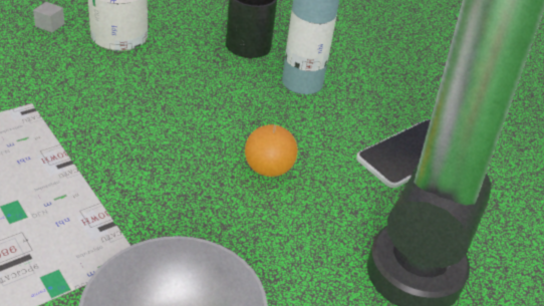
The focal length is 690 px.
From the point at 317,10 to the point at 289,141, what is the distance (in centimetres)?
19.0

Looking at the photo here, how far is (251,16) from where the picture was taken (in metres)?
0.98

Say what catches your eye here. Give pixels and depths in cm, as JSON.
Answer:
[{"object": "mug", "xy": [250, 20], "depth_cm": 98.2}, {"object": "phone", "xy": [395, 155], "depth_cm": 88.2}, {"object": "cube", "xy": [48, 17], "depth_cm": 100.1}]

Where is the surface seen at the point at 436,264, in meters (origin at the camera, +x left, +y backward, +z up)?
(-0.159, -0.660, -0.108)

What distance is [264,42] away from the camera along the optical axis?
3.333ft

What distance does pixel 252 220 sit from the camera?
78.2 centimetres

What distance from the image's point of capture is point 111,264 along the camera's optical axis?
0.64 metres

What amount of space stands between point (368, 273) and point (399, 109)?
31.5 cm

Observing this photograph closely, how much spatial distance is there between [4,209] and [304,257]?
328mm

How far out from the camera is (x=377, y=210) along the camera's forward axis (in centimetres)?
81.5

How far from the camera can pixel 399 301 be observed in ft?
2.30

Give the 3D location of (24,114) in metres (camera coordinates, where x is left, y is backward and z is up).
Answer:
(0.308, -0.875, 0.047)

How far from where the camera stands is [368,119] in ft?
3.10

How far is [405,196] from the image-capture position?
64.8 centimetres
